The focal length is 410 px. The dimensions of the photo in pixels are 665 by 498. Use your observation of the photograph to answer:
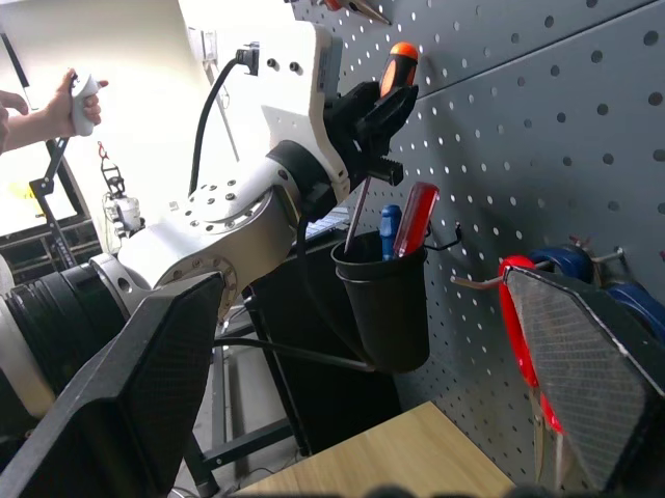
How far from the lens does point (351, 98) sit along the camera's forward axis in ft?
0.884

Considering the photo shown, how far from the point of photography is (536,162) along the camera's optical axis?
248 mm

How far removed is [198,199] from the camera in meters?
0.232

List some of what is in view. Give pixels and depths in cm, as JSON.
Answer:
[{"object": "red-handled", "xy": [415, 217], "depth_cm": 32.5}, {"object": "black cup", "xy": [388, 295], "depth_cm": 33.8}]

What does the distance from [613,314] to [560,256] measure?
0.586ft

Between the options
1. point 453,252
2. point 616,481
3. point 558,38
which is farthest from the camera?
point 453,252

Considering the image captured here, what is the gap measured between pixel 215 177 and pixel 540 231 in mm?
208

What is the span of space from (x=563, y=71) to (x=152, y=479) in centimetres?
24.8

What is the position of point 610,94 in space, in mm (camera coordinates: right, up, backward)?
(135, 75, -193)

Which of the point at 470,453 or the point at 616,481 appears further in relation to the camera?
the point at 470,453

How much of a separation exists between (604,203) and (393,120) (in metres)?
0.140

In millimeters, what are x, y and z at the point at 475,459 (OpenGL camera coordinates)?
(167, -238, -459)

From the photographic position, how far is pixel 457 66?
282 millimetres

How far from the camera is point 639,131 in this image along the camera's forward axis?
0.186m

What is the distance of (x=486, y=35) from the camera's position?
0.815ft

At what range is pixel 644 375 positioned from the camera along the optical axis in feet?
0.200

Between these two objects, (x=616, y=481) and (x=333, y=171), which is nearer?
(x=616, y=481)

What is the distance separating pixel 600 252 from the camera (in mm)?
225
